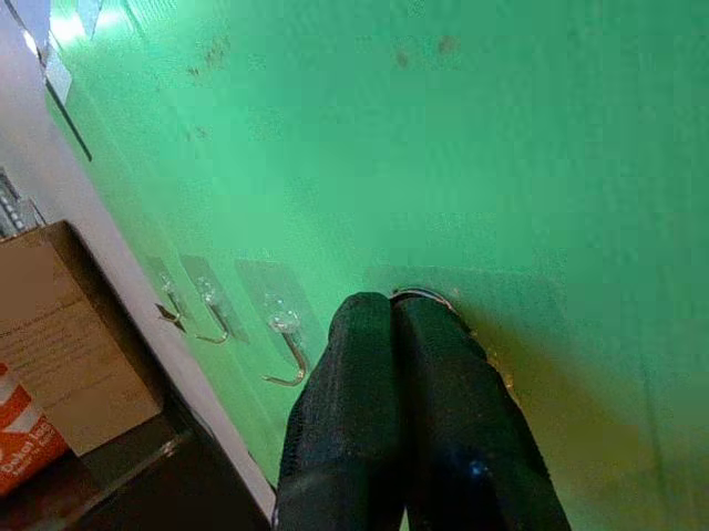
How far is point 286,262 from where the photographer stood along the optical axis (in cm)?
14.6

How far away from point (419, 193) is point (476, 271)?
0.019m

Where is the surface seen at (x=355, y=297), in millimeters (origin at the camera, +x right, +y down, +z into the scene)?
(0, 8, 98)

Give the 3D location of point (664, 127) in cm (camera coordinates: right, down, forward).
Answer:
(3.6, -1.5, 5.2)

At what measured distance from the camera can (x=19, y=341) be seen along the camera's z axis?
74.1 centimetres

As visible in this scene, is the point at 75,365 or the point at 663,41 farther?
the point at 75,365

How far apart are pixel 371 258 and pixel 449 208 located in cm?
3.0

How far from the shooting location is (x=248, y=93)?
4.39 inches

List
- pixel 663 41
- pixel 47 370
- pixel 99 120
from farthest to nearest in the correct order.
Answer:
pixel 47 370, pixel 99 120, pixel 663 41

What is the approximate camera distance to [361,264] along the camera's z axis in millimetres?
112

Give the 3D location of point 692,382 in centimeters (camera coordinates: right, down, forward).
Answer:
(4.8, 1.8, 6.4)

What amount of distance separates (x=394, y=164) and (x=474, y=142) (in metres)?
0.019

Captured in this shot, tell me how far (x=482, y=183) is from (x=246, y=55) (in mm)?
65

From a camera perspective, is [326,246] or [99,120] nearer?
[326,246]

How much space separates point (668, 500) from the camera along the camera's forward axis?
3.10 inches

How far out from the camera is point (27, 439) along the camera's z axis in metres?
0.774

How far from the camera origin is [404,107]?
0.256 ft

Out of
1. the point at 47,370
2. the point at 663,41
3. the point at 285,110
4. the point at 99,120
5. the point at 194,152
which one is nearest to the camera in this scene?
the point at 663,41

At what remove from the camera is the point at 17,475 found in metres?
0.771

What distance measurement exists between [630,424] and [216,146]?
0.130 m

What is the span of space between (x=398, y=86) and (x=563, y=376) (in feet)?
0.197

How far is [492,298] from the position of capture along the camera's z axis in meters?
0.085

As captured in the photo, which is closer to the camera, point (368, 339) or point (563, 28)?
point (563, 28)
